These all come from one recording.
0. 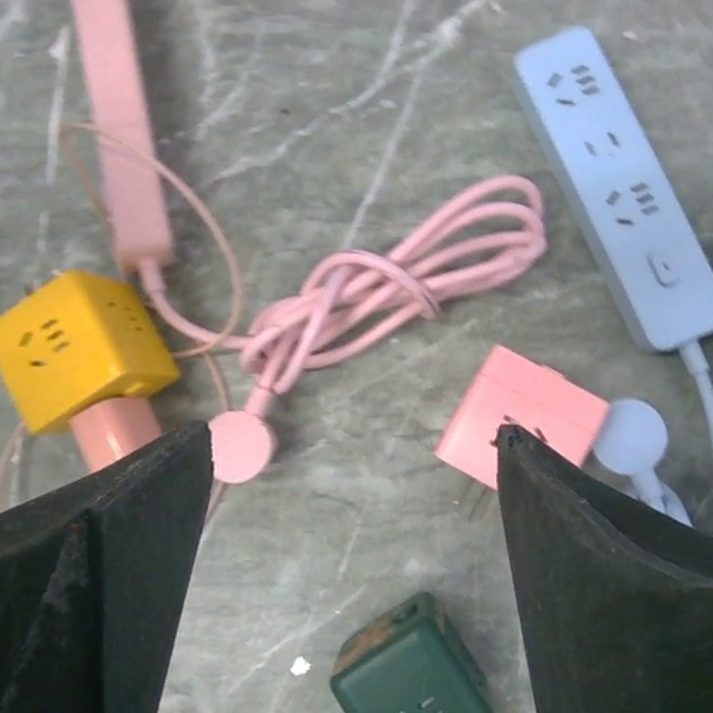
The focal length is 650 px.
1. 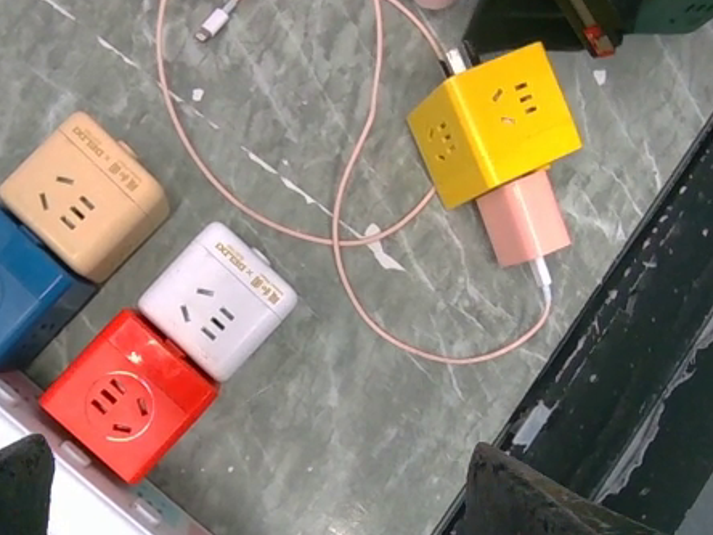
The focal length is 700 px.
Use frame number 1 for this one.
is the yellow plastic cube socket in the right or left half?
right
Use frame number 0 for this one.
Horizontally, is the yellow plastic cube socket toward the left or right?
left
